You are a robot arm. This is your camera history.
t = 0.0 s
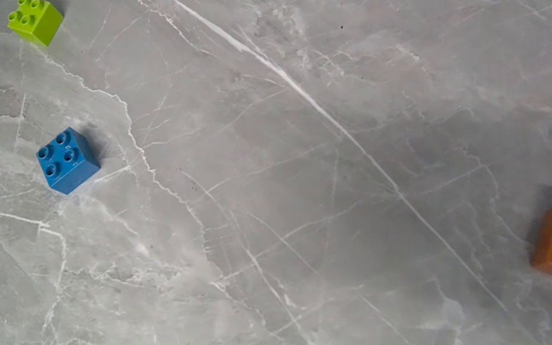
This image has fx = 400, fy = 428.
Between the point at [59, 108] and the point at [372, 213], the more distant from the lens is the point at [59, 108].
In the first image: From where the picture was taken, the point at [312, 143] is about twenty-seven centimetres away.
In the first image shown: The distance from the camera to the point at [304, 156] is twenty-six centimetres.
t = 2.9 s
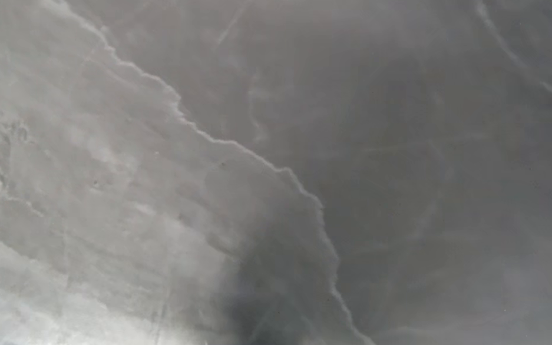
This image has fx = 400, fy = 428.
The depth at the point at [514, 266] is twelve centimetres.
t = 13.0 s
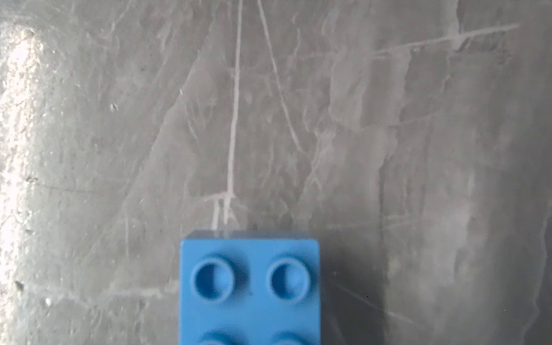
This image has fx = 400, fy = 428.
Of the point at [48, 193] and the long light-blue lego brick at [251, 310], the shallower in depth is the long light-blue lego brick at [251, 310].
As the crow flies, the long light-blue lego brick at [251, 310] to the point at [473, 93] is eleven centimetres.
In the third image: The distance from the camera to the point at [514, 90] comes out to fourteen centimetres.
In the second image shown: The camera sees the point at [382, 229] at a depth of twelve centimetres.
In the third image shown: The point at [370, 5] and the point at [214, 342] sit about eleven centimetres from each other.
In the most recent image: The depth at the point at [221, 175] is thirteen centimetres.
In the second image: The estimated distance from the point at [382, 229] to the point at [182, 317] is six centimetres.
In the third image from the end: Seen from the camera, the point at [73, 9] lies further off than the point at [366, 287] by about eleven centimetres.
